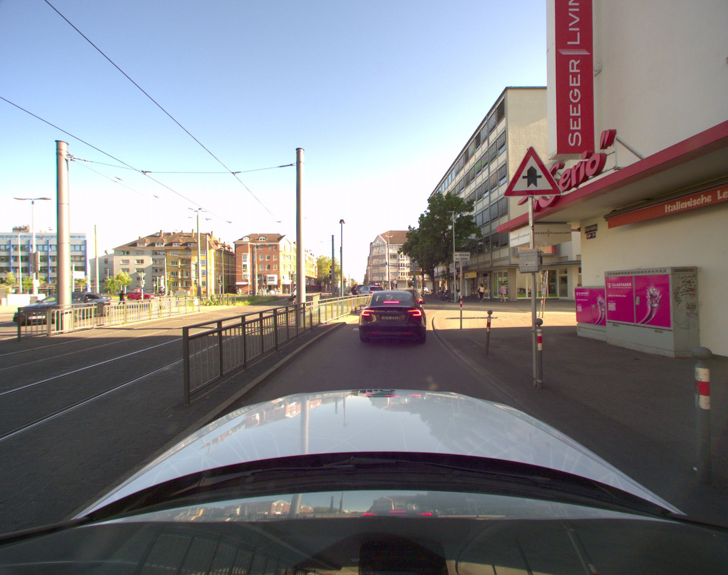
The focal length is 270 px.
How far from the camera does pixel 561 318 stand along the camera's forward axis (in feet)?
39.5

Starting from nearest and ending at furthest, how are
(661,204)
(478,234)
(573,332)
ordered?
(661,204) → (573,332) → (478,234)

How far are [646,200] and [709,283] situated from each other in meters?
2.04

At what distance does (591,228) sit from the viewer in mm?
7532

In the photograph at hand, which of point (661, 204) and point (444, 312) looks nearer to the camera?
point (661, 204)

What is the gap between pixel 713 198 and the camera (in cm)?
463

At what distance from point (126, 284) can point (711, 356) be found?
9443 cm

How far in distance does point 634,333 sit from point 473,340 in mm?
3292

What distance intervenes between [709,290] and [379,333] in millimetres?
6406

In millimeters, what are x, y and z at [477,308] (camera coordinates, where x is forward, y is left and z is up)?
(18015, -7198, -1474)

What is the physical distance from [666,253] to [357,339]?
732 cm

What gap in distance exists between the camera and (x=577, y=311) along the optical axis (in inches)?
302

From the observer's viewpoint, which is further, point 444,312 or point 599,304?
point 444,312

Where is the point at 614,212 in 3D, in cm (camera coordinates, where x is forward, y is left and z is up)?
(644, -581, 171)

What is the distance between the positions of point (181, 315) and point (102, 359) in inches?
409

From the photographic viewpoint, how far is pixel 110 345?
7102 millimetres

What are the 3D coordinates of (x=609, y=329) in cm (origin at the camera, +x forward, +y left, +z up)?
(650, -572, -103)

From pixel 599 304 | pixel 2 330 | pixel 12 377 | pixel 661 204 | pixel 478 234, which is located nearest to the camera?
pixel 12 377

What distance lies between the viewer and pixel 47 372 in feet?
15.5

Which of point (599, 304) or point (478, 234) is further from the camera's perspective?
point (478, 234)

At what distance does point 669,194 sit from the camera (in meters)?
5.37

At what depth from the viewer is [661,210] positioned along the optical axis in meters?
5.42

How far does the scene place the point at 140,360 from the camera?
18.2 feet
